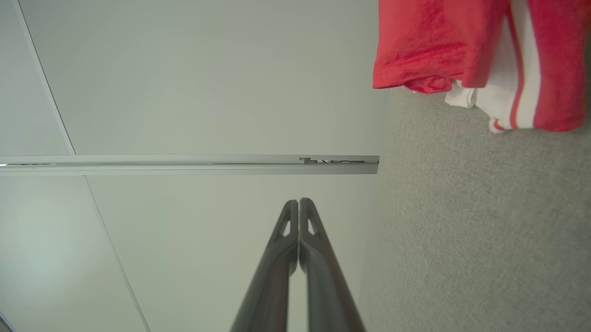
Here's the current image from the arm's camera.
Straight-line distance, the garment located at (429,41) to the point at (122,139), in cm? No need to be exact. 89
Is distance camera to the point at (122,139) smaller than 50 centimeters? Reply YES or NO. NO
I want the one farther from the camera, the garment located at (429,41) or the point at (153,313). point at (153,313)
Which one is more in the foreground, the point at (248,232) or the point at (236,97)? point at (236,97)
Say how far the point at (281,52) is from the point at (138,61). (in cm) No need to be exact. 42
